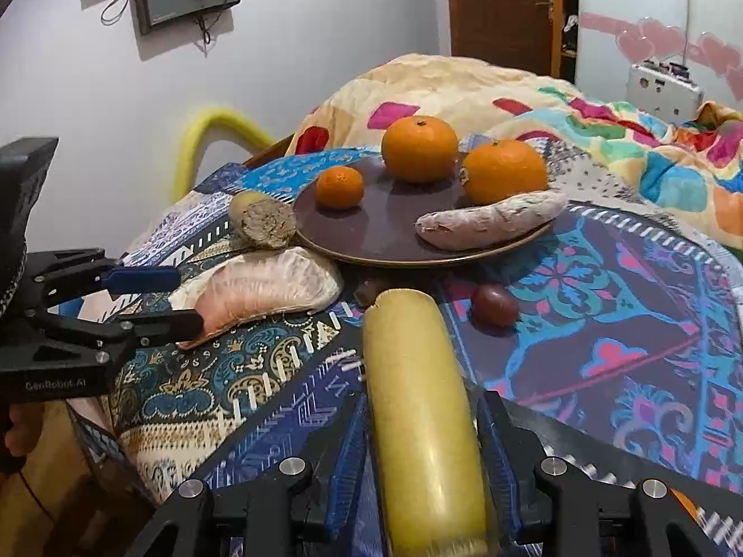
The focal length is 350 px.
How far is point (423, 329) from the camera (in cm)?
12.6
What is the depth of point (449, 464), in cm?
9.3
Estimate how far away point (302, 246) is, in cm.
20.0
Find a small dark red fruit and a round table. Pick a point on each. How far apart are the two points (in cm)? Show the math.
Small dark red fruit: pixel (494, 305), depth ~ 16.3 cm
Round table: pixel (624, 350), depth ~ 15.5 cm
Offset in the image plane ~ 7.3 cm
Depth offset = 16.3 - 15.5 = 0.8 cm
Straight-line distance = sqrt(offset in the image plane**2 + depth offset**2) = sqrt(7.3**2 + 0.8**2) = 7.3 cm
